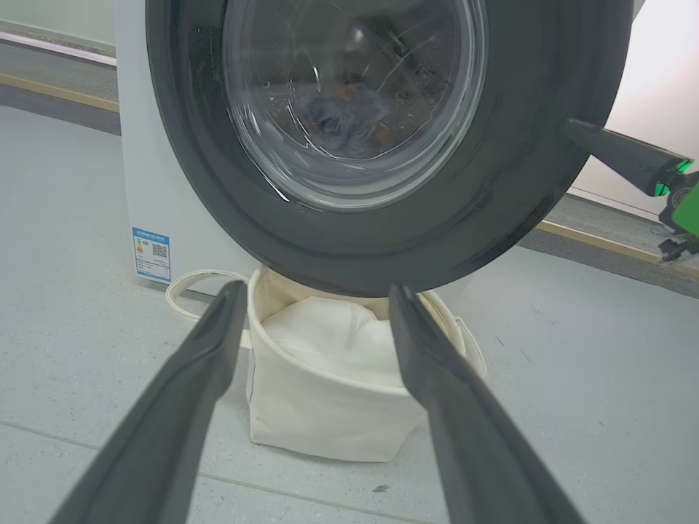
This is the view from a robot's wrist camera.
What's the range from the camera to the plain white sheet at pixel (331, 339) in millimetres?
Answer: 552 millimeters
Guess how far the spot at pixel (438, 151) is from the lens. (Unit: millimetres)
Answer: 471 millimeters
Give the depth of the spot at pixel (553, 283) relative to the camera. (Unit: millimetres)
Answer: 1133 millimeters
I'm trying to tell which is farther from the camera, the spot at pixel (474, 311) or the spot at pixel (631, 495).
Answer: the spot at pixel (474, 311)
